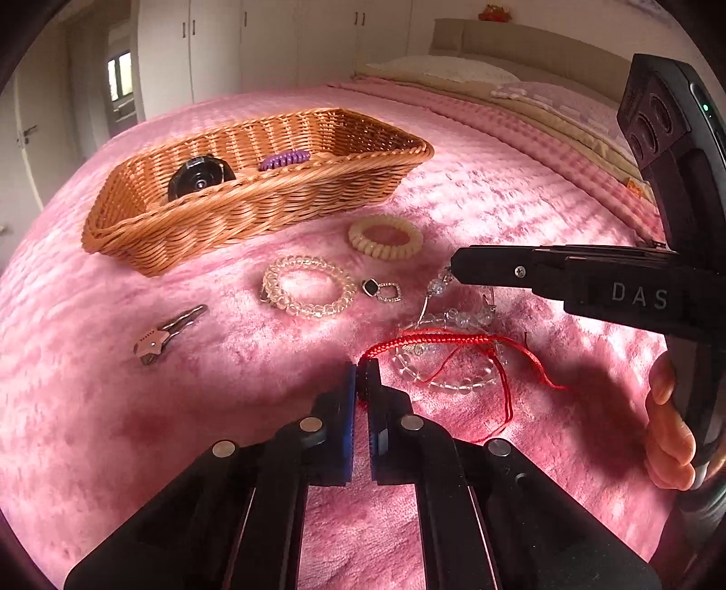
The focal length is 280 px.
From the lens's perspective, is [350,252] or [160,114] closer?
[350,252]

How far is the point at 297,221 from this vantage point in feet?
0.72

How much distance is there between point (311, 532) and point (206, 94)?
2.16 metres

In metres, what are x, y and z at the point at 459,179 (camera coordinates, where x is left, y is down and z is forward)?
(-0.123, -0.154, 0.316)

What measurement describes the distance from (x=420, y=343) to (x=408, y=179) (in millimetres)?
222

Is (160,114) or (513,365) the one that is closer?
(513,365)

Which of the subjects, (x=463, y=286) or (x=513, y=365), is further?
(x=463, y=286)

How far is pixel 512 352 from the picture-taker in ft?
0.48

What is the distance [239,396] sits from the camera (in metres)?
0.12

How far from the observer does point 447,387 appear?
0.431ft

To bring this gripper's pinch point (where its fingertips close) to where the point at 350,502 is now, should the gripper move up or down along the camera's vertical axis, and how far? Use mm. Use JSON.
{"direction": "down", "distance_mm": 47}

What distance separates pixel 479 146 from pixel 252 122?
42.4cm

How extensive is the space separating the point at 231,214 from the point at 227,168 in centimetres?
6.5

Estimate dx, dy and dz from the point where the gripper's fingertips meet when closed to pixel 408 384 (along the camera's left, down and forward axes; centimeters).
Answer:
(-2.3, 0.7, 0.1)

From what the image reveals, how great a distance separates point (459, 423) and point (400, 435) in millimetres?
59

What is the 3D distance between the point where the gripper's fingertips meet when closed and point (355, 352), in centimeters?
1.4

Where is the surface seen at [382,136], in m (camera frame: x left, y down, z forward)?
(-0.021, -0.168, 0.252)

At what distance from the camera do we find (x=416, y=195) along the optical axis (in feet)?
0.88

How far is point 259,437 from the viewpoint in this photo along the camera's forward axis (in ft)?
0.35

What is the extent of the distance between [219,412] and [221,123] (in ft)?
2.13

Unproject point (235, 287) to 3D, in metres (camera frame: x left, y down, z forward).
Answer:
(0.081, -0.008, 0.165)

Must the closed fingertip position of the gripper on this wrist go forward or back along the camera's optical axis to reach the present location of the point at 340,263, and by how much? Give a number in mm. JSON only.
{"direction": "forward", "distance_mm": 56}

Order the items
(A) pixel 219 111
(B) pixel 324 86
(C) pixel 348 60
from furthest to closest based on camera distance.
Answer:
(C) pixel 348 60 > (B) pixel 324 86 > (A) pixel 219 111

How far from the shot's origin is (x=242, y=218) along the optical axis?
17.8 centimetres

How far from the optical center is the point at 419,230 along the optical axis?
22.2 cm

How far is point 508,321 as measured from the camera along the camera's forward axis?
6.41 inches

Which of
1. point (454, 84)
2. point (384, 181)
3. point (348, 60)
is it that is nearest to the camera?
point (384, 181)
